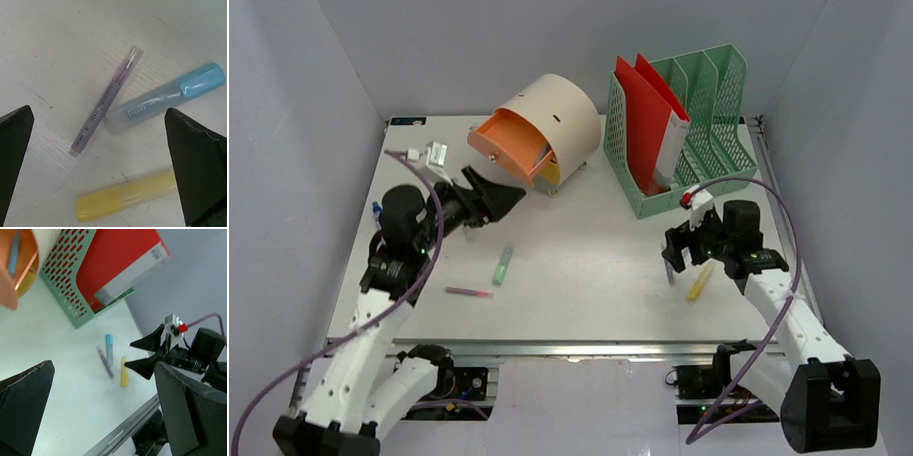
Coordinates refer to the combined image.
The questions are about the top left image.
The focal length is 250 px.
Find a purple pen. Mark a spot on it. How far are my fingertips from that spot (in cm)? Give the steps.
Where the fingertips would meet: at (98, 112), depth ≈ 14.9 cm
Purple pen: at (106, 101), depth ≈ 24.0 cm
Forward = object depth - fingertip depth = 24.0 - 14.9 = 9.1 cm
Right of the fingertips ≈ 0.4 cm
Down from the fingertips ≈ 0.0 cm
Total distance = √(forward² + right² + down²) = √(9.1² + 0.4² + 0.0²) = 9.1 cm
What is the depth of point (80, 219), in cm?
22.2
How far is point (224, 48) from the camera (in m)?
0.245
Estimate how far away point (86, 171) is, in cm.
24.3
